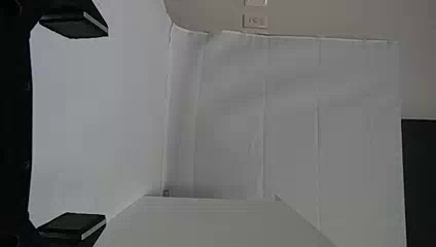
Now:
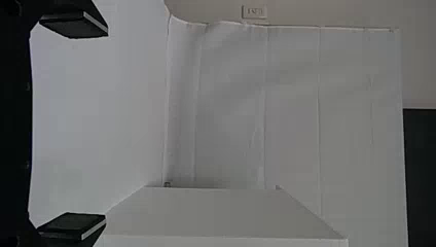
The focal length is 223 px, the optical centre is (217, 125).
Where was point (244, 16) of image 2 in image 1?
[244, 26]
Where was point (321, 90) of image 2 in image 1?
[320, 99]
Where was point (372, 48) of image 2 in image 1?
[371, 59]
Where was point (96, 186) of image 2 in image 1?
[96, 197]
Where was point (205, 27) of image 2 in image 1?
[206, 35]
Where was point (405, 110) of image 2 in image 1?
[404, 120]
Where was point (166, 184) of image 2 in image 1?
[164, 193]
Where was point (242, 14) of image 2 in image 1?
[242, 24]
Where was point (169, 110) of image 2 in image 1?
[169, 117]
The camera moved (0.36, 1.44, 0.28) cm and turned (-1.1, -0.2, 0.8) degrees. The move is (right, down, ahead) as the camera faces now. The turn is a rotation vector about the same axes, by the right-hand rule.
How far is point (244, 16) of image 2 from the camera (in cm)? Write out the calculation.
Match in image 1: (244, 26)
Lens distortion: small
Corrected for the turn = (244, 26) rotated by (1.1, 0.2, -0.8) degrees = (244, 20)
Shift in y = 20 - 16 = 4 px, too small to triangulate
Depth ≈ 107.5 cm
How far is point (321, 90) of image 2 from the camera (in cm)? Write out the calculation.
Match in image 1: (320, 99)
Lens distortion: small
Corrected for the turn = (320, 99) rotated by (1.1, 0.2, -0.8) degrees = (321, 93)
Shift in y = 93 - 90 = 3 px, too small to triangulate
Depth ≈ 92.4 cm
